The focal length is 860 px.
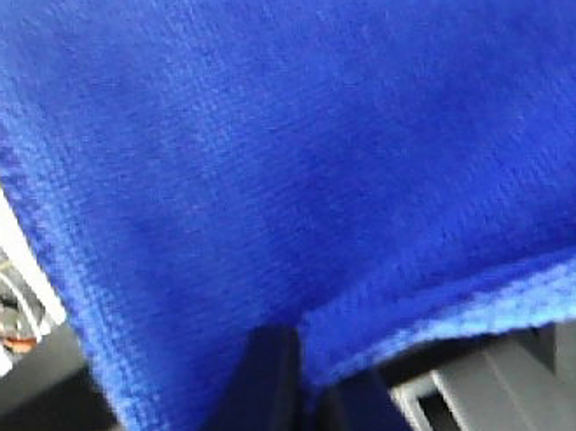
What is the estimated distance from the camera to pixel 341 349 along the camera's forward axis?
108 millimetres

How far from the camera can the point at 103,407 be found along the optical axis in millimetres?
281

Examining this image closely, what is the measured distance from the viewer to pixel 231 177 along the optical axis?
0.133 meters

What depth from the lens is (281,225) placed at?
0.429 feet

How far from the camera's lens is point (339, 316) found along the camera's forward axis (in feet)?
0.378

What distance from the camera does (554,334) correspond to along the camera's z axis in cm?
27.6

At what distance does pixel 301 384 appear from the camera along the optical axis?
0.101 meters

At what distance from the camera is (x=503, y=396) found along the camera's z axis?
0.370 m

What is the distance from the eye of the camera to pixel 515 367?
36.6 centimetres
